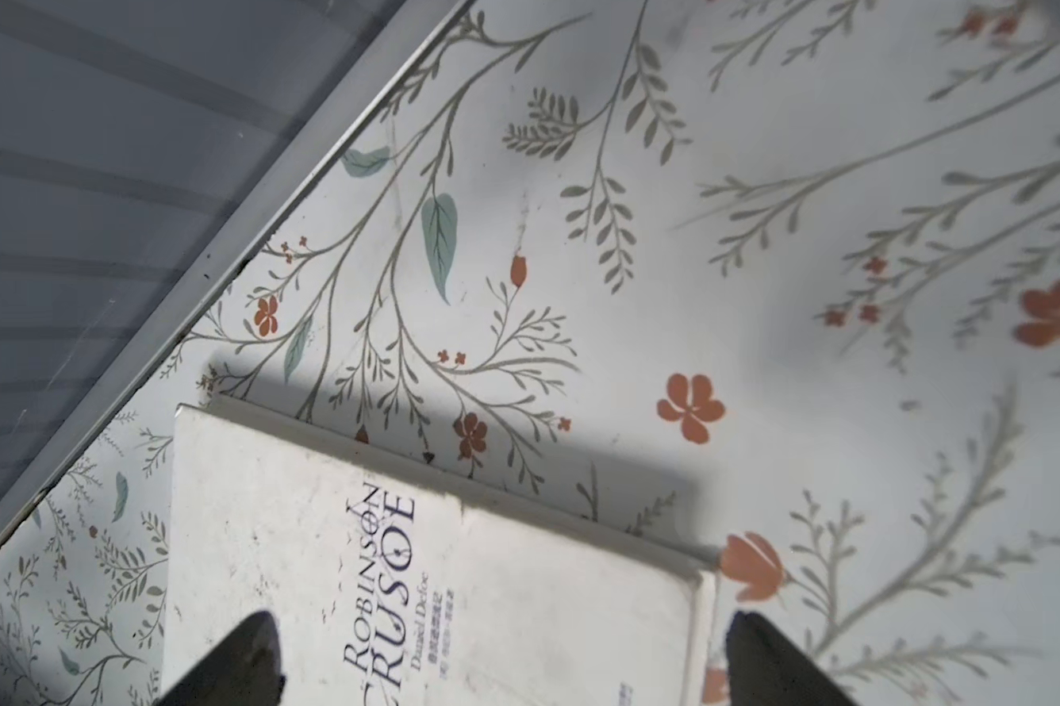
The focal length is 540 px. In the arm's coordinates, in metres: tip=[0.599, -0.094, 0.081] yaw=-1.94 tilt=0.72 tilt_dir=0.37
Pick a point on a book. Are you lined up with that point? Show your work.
Book: at (516, 658)
Spot straight below the gripper: (599, 555)
Error right in the image ≈ -0.025 m
Error up in the image ≈ -0.031 m
Image right, in the arm's axes = (cos(yaw), sin(yaw)) = (cos(-1.94), sin(-1.94)) = (-0.361, -0.933)
Image up, in the arm's axes = (-sin(yaw), cos(yaw)) = (0.933, -0.361)
Move = error right × image right + error up × image up = -0.025 × (-0.361, -0.933) + (-0.031) × (0.933, -0.361) = (-0.020, 0.035) m
Target = tip + move = (0.599, -0.094) + (-0.020, 0.035) = (0.579, -0.059) m
Distance to move = √((-0.020)² + 0.035²) = 0.040 m
Lined up (within 0.02 m)? 0.040 ≥ 0.02, so no
